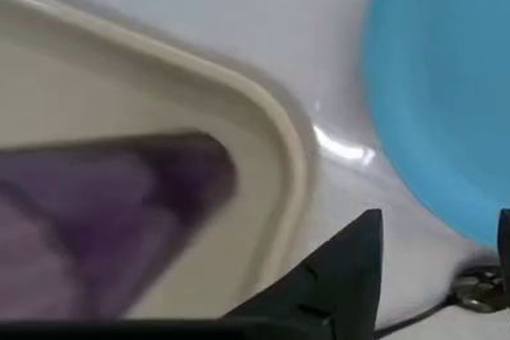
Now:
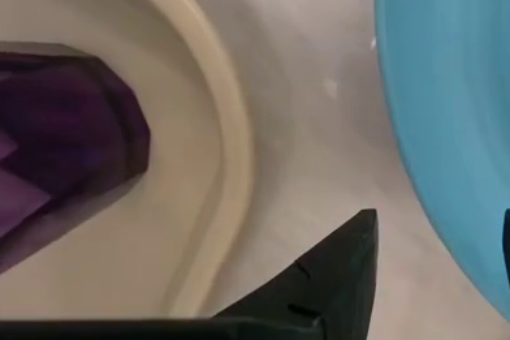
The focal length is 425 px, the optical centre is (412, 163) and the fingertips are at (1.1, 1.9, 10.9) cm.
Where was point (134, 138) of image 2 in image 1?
[230, 173]
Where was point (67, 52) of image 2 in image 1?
[192, 132]
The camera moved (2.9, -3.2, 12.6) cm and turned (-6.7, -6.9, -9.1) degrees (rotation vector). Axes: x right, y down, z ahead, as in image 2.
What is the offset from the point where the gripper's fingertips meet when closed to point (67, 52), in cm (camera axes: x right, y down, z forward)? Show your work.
In image 1: (192, 132)
Lens distortion: small
With the camera's turn undone = (192, 132) rotated by (6.7, 6.9, 9.1) degrees = (261, 55)
Disparity in x = 261 − 67 = 194 px
Pixels from centre = 261 − 412 = -151 px
Depth = (focal length × move right − pixels from centre × move ahead) ÷ disparity = (425 × 2.9 − (-151) × 12.6) ÷ 194 = (1232.5 − (-1902.6)) ÷ 194 = 3135.1 ÷ 194 = 16.2 cm
Right of the camera ≈ -13.4 cm
Down from the camera ≈ -4.2 cm
From the fingertips = (right, down, depth) − fingertips = (-13.4, -4.2, 16.2) − (1.1, 1.9, 10.9) = (-14.5, -6.1, 5.3) cm
Would the fingertips close on that exact spot? no
